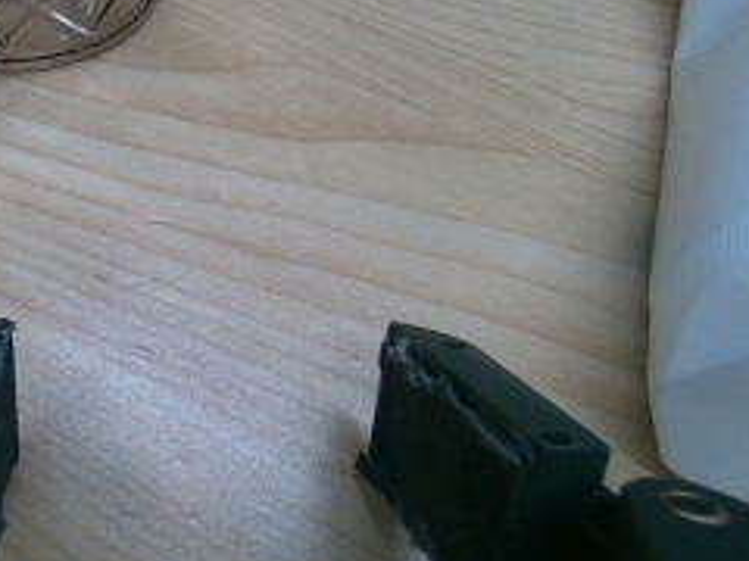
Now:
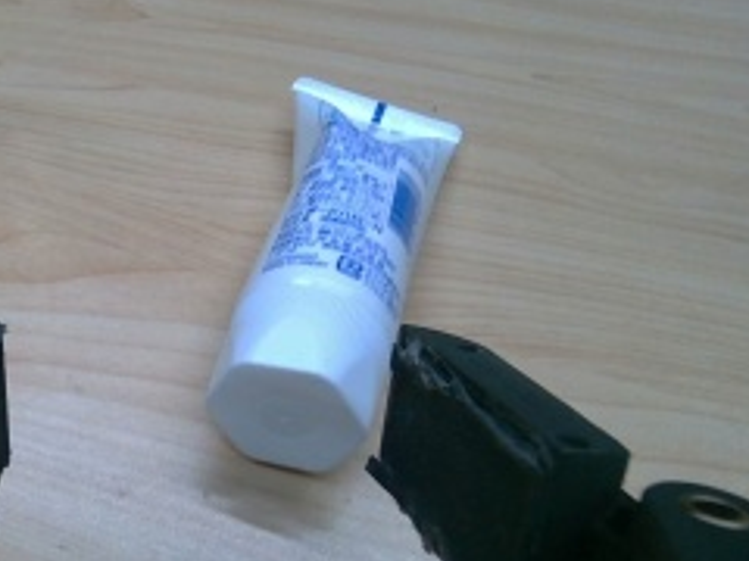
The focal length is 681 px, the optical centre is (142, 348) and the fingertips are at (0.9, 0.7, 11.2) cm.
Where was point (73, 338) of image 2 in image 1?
[352, 232]
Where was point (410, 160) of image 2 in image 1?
out of view
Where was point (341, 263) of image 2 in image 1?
out of view
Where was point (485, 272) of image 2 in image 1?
out of view
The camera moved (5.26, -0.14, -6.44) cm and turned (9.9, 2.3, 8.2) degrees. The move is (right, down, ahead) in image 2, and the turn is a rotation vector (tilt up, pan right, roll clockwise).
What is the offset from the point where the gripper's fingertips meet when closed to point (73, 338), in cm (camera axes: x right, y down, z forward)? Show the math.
In image 1: (352, 232)
Lens distortion: small
Corrected for the turn = (352, 232) rotated by (-9.9, -2.3, -8.2) degrees = (309, 325)
Disparity in x = 309 - 73 = 236 px
Pixels from centre = 309 - 142 = 167 px
Depth = (focal length * move right - pixels from centre * move ahead) / disparity = (681 * 5.26 - 167 * (-6.44)) / 236 = (3582.06 - (-1075.48)) / 236 = 4657.54 / 236 = 19.7 cm
Right of the camera = (x - centre x) * depth / focal length = (73 - 142) * 19.7 / 681 = -2.0 cm
Down from the camera = (y - centre y) * depth / focal length = (338 - 348) * 19.7 / 681 = -0.3 cm
Offset = (right, down, depth) - fingertips = (-2.0, -0.3, 19.7) - (0.9, 0.7, 11.2) = (-2.9, -1.0, 8.5) cm
Between the fingers? no
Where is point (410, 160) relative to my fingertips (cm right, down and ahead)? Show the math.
In image 1: out of view, so can't triangulate
Depth ~ 20.0 cm
Right of the camera = (x - centre x) * depth / focal length = (410 - 142) * 20.0 / 681 = 7.9 cm
Down from the camera = (y - centre y) * depth / focal length = (160 - 348) * 20.0 / 681 = -5.5 cm
Offset = (right, down, depth) - fingertips = (7.9, -5.5, 20.0) - (0.9, 0.7, 11.2) = (7.0, -6.2, 8.8) cm
Between the fingers? no
